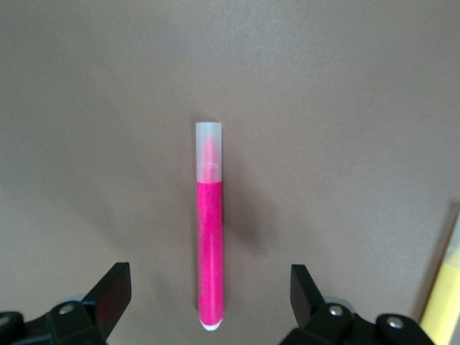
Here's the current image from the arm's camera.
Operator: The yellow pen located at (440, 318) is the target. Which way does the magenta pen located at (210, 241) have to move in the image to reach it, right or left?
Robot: right
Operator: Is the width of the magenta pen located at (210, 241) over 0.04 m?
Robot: nope
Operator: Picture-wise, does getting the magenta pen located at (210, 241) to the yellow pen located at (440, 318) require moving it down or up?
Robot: down
